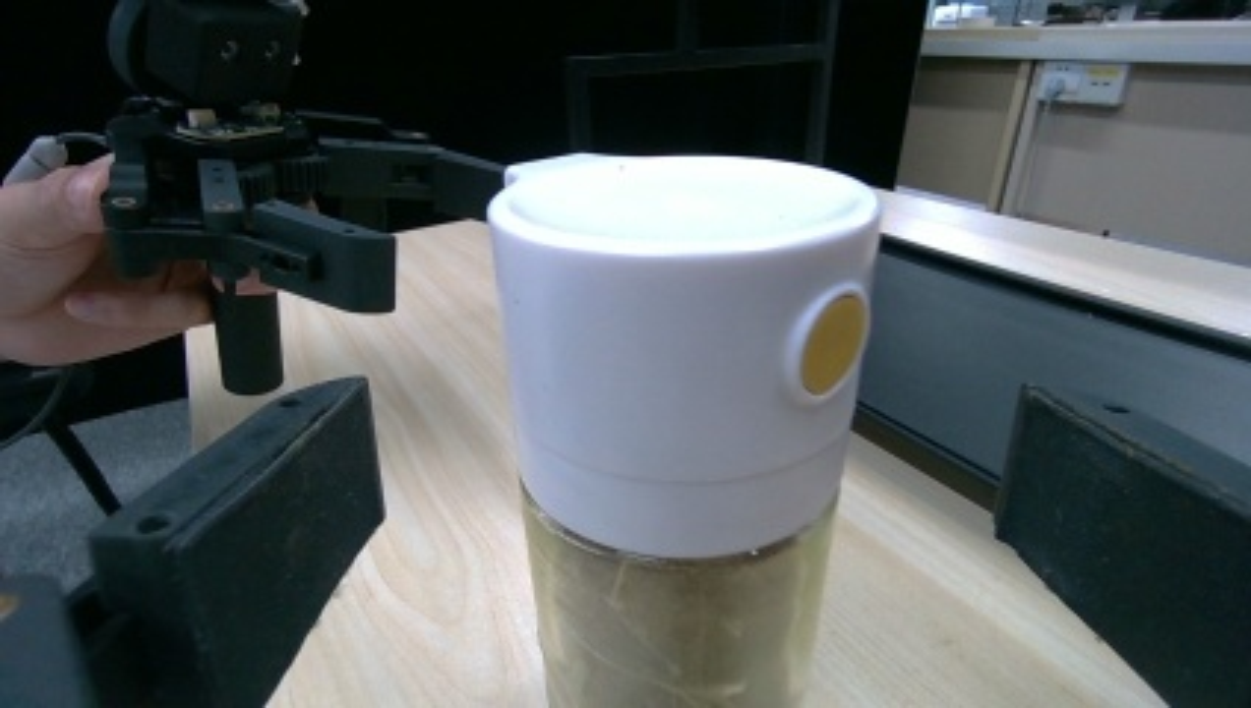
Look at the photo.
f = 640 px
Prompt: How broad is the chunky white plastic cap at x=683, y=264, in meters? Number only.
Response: 0.053

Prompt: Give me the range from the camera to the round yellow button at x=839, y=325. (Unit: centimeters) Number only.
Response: 9.1

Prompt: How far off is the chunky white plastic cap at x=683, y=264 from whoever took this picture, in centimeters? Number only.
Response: 8.1

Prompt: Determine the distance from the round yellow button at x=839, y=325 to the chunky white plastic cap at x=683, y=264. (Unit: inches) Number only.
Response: 1.0

